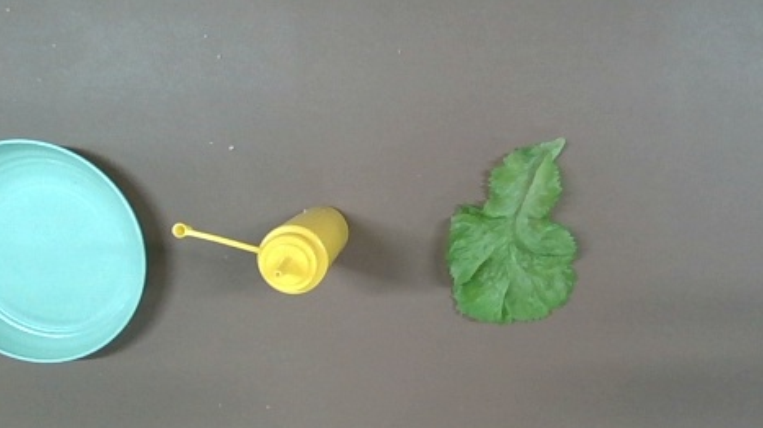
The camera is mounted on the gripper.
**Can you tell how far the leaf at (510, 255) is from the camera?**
55.5 centimeters

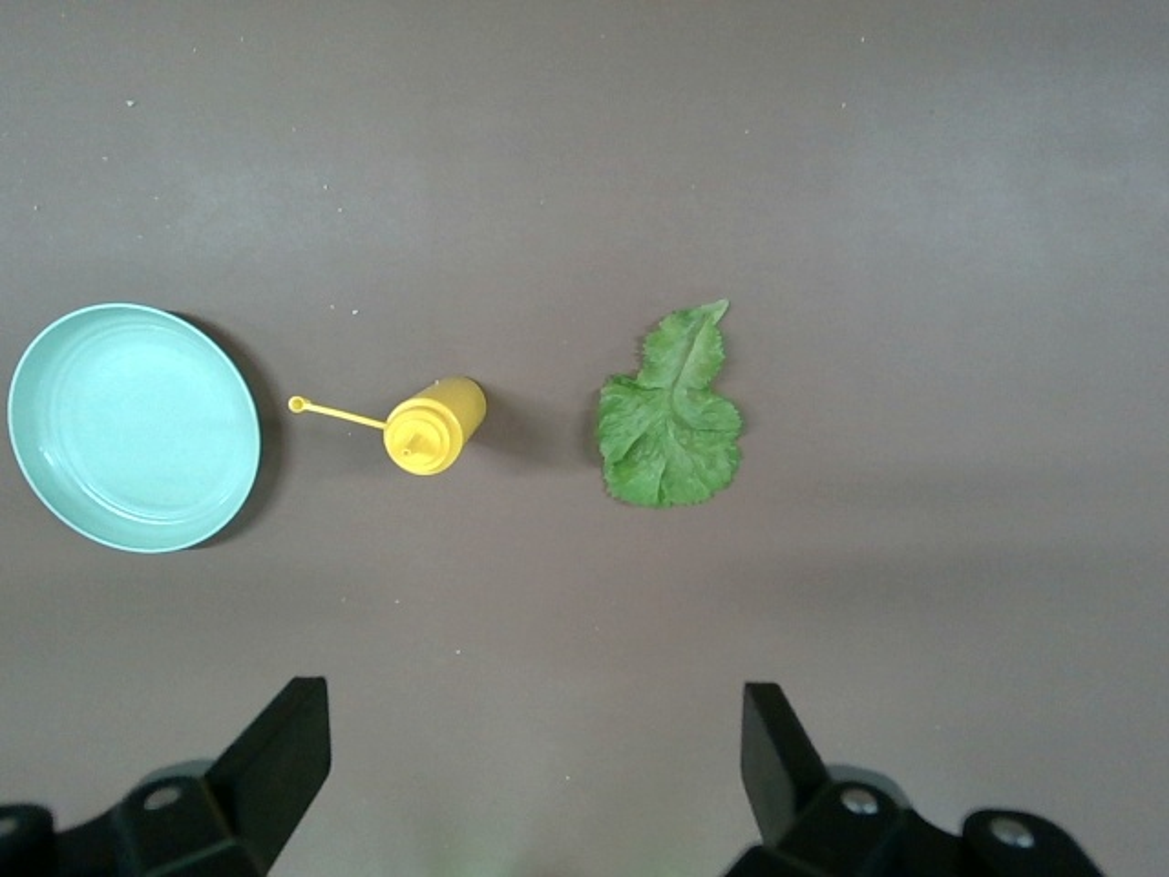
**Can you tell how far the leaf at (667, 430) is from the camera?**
55.3 centimeters

